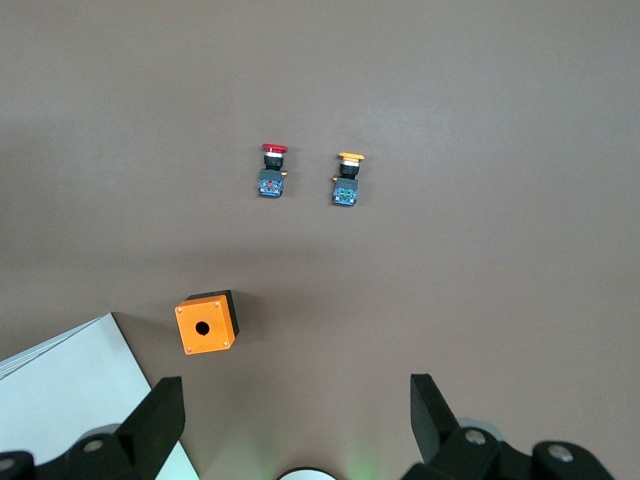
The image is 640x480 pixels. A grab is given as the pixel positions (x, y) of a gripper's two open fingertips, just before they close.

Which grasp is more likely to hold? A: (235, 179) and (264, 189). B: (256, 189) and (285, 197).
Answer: B

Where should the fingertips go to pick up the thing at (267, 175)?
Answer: [[255, 180], [290, 185]]

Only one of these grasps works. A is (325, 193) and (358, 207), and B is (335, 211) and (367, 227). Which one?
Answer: A

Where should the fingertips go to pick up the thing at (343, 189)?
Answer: [[328, 188], [362, 193]]

